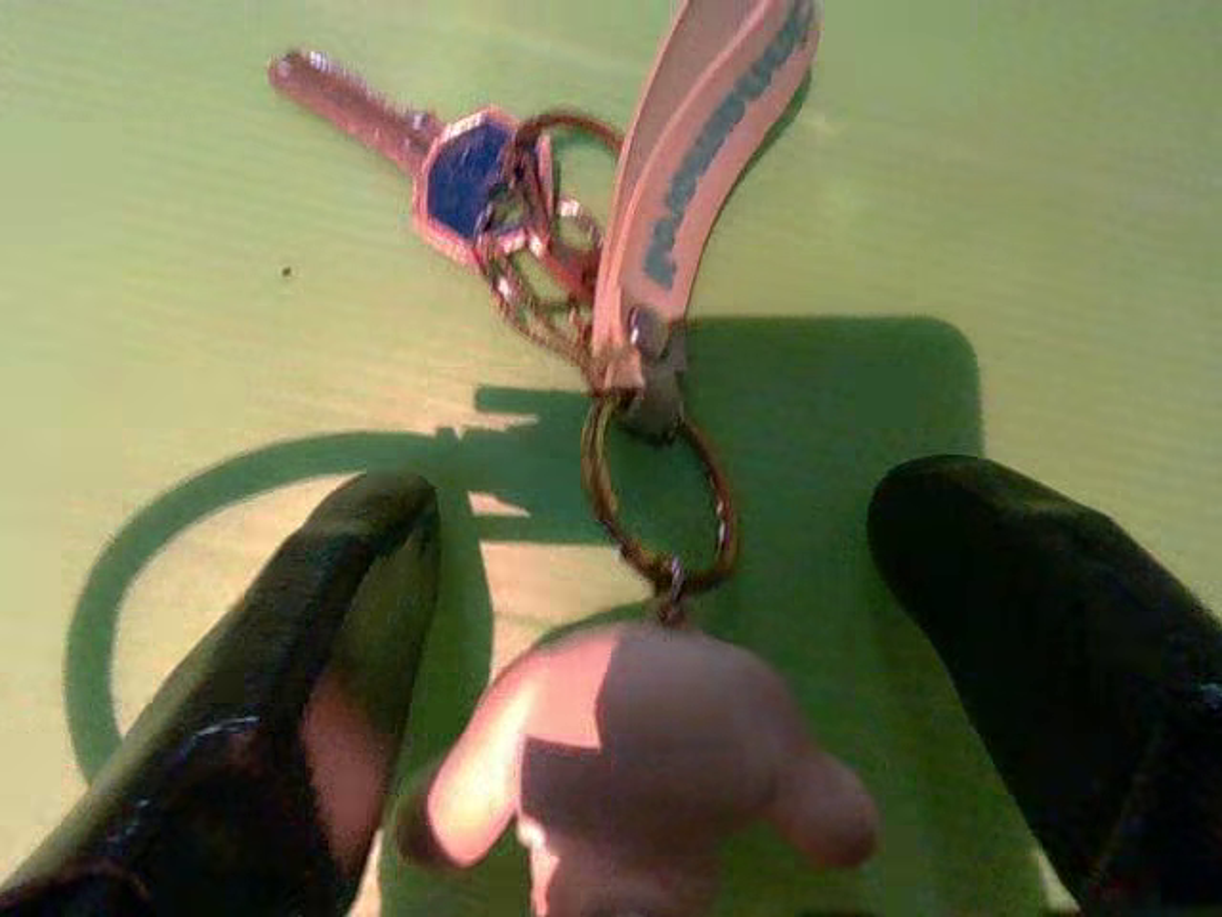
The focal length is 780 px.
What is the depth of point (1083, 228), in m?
0.114
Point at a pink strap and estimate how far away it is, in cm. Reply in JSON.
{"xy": [732, 65], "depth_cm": 10.1}
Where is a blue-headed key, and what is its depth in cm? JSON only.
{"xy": [451, 161], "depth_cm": 10.9}
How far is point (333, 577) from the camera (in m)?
0.071
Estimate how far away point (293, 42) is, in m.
0.114
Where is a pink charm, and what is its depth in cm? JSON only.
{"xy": [634, 744], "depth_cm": 7.9}
